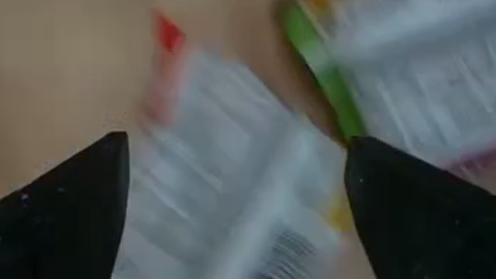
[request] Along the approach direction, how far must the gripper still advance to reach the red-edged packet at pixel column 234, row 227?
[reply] about 3.1in
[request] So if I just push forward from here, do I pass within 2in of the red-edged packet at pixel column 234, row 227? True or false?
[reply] false
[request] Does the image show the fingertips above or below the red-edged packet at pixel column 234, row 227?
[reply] above
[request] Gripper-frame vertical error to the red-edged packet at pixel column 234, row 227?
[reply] 3.1in down
